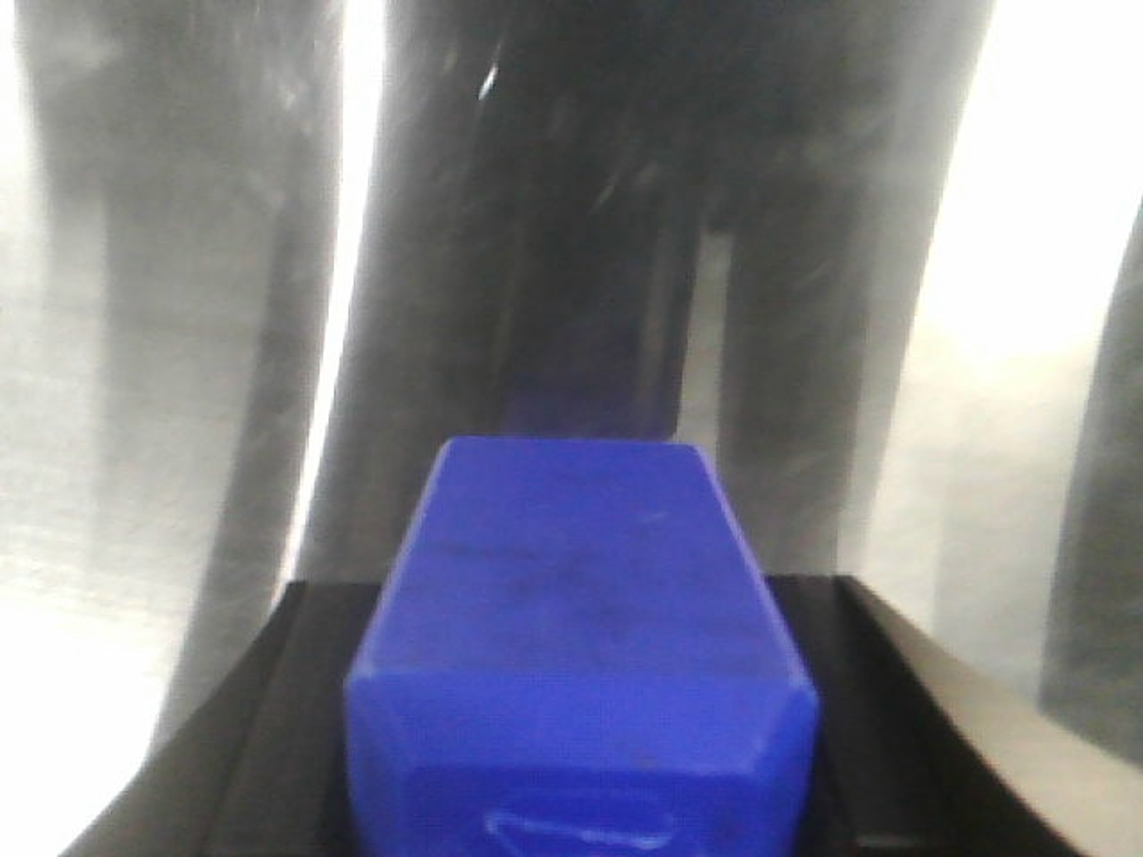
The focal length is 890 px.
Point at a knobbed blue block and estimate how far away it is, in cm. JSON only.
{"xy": [577, 682], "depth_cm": 7.0}
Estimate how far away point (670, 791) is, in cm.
6.6
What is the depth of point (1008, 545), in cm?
19.4
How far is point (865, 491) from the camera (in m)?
0.195
